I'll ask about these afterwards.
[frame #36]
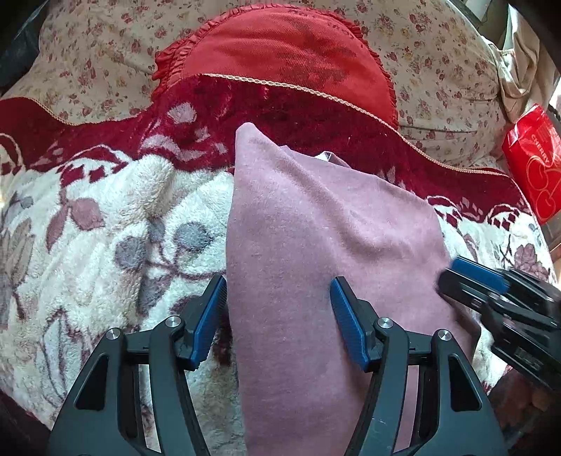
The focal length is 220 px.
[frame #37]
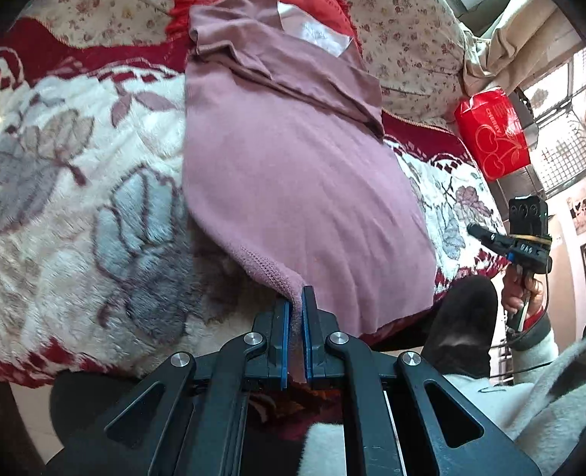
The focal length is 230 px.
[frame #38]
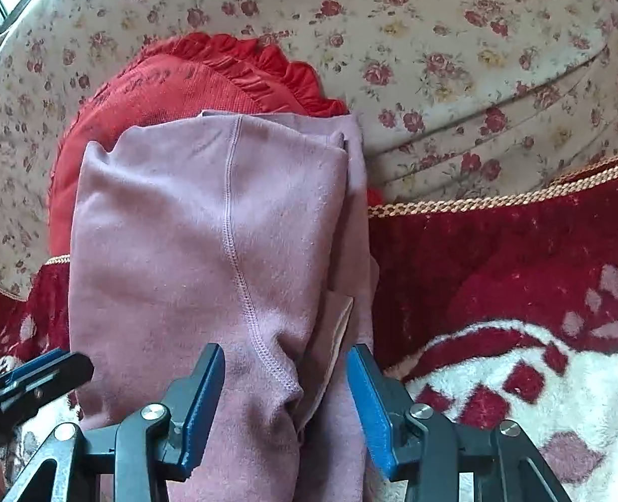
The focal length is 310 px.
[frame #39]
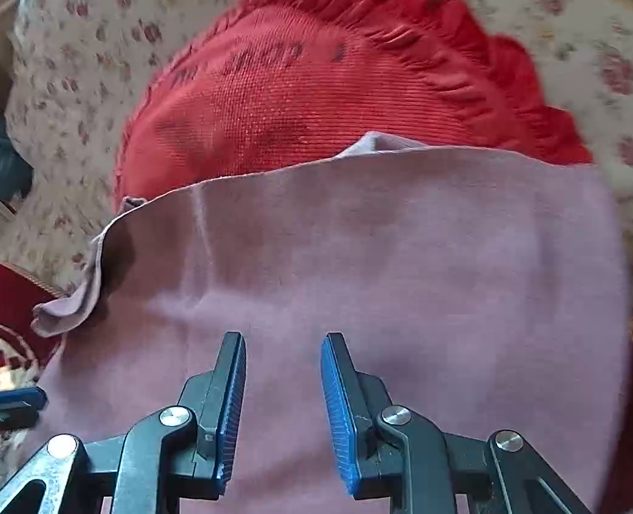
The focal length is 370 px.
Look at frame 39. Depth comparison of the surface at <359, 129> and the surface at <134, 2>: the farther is the surface at <134, 2>.
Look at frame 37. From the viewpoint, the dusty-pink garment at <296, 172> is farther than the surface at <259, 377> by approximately sixteen centimetres.
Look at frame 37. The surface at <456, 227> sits forty-six centimetres from the camera.
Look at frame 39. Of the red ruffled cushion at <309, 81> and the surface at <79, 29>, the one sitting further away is the surface at <79, 29>.
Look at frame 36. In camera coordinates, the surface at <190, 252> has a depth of fourteen centimetres.
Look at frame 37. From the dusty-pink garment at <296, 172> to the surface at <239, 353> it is nineteen centimetres.
